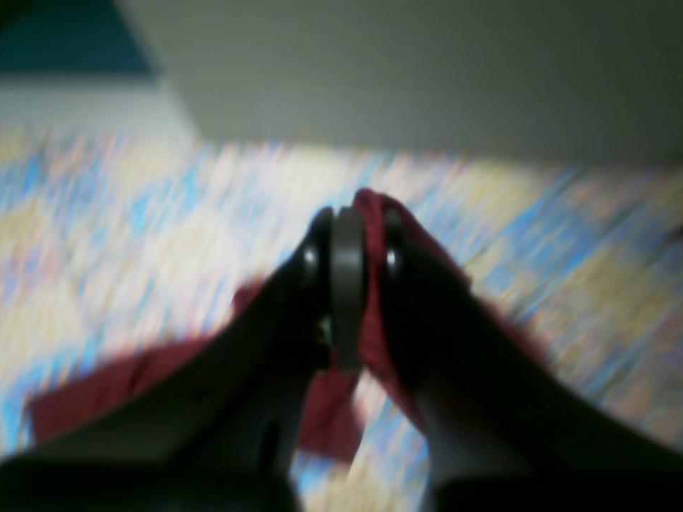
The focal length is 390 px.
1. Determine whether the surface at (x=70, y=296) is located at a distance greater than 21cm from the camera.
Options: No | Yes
Yes
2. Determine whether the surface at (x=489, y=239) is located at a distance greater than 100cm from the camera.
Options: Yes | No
No
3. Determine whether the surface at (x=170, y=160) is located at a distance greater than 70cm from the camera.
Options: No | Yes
No
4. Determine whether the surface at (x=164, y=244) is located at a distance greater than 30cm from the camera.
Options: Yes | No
Yes
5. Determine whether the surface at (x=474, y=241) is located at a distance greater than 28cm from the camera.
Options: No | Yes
Yes
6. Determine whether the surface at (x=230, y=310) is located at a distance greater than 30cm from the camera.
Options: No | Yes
Yes
